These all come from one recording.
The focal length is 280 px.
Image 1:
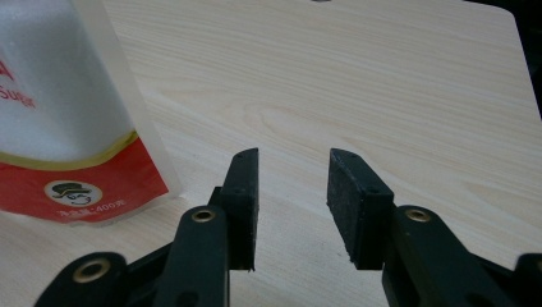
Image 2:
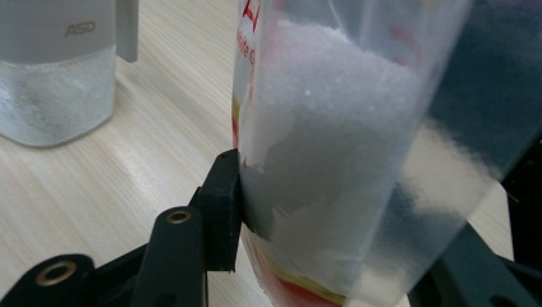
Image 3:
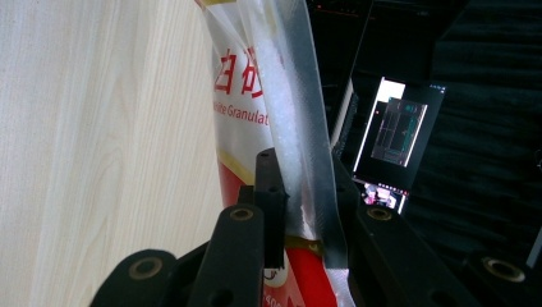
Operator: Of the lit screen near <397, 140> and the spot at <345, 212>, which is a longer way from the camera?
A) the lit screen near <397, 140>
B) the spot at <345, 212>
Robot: A) the lit screen near <397, 140>
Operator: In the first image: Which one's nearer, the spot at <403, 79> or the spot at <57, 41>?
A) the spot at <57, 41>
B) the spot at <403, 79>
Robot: A) the spot at <57, 41>
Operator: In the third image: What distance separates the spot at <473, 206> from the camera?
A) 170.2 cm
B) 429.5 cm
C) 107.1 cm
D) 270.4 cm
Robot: A) 170.2 cm
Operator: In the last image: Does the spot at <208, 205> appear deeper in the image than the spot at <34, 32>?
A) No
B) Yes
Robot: B) Yes
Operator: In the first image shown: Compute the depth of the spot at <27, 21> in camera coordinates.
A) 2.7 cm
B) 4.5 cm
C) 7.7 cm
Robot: C) 7.7 cm
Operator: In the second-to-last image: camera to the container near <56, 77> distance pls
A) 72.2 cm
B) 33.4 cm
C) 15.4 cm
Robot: C) 15.4 cm
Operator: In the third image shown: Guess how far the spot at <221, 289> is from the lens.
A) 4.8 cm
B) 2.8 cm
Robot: A) 4.8 cm
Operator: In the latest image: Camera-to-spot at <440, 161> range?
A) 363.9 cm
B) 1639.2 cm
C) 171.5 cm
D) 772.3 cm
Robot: C) 171.5 cm
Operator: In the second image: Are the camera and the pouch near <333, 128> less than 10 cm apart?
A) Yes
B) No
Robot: A) Yes
